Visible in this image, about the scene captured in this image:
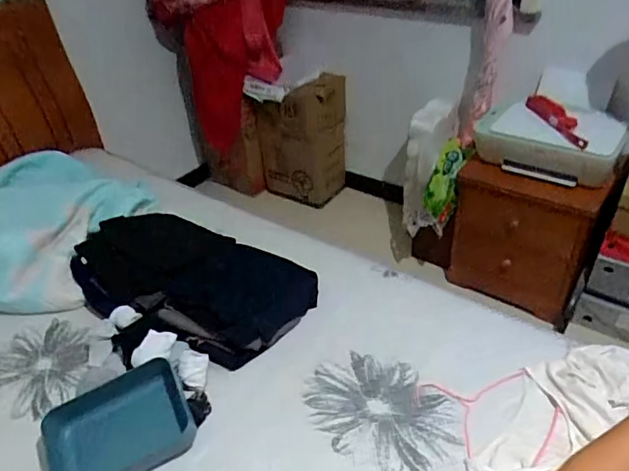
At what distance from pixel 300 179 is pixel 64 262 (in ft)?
4.09

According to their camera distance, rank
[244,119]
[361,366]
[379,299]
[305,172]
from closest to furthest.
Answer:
[361,366] → [379,299] → [244,119] → [305,172]

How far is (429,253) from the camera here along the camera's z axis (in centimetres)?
177.4

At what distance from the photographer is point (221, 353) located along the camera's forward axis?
1.08m

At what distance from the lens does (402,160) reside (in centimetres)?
218.0

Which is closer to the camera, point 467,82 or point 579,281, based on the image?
point 579,281

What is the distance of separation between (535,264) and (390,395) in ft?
2.64

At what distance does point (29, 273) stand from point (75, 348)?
0.24 meters

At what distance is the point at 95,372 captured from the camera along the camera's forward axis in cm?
106.5

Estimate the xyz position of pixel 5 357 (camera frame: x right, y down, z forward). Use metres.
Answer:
(-0.712, 0.281, 1.151)

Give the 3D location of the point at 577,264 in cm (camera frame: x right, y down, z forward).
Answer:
(79.3, 8.8, 150.5)

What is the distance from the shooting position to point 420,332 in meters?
1.14

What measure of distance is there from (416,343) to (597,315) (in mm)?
780

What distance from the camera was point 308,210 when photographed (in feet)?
7.28

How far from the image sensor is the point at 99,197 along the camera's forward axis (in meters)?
1.49

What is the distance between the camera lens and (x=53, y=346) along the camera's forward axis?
116.8 cm

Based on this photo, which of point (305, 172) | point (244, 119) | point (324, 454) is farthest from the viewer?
point (305, 172)

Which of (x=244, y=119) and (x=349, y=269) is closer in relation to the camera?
(x=349, y=269)

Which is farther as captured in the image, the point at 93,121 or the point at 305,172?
the point at 305,172

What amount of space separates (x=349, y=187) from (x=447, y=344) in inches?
47.48

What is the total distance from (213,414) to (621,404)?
2.470ft

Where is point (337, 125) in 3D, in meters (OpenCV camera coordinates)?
(0.099, -0.473, 2.148)

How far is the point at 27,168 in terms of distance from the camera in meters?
1.45
